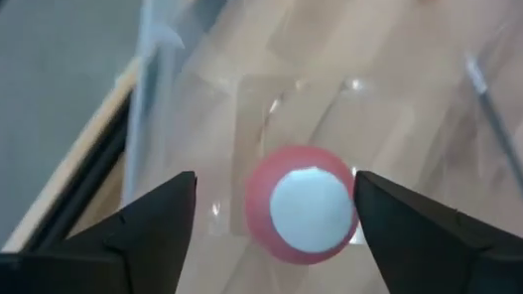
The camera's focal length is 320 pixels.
- What is the up/down distance the TCP must travel in the tool frame to align with the white cap?
- Down by 0.005 metres.
- Give me the side offset to the white cap, measured from the fingertips.
- Right by 0.011 metres.
